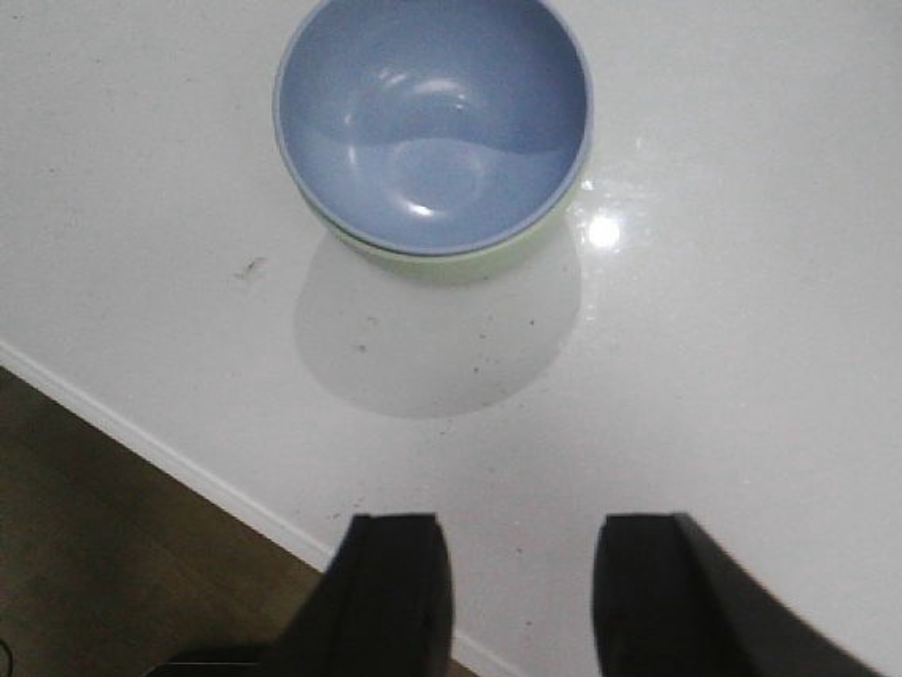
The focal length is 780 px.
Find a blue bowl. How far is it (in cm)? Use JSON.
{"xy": [432, 118], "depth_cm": 39.2}
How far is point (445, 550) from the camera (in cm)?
11.4
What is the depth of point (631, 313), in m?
0.372
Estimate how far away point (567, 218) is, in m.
0.396
